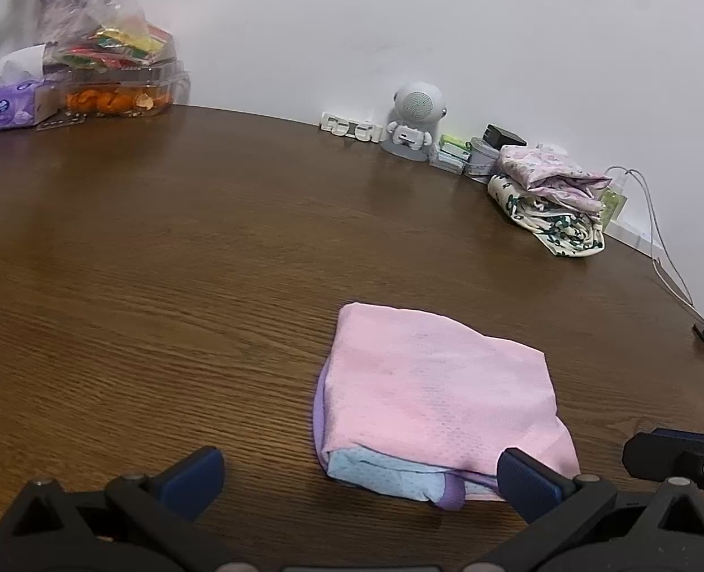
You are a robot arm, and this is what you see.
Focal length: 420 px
**Question:** The folded pink garment seen at (x=436, y=395) from the surface at (x=269, y=130), distance? (Unit: centimetres) Return JSON.
**Answer:** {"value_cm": 55.1}

**Question:** The wooden worktop seen at (x=137, y=282) from the surface at (x=62, y=109), distance? (Unit: centimetres) Return JSON.
**Answer:** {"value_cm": 55.4}

**Question:** The surface at (x=643, y=271) from the surface at (x=131, y=273), distance? (Unit: centimetres) Return JSON.
**Answer:** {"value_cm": 73.9}

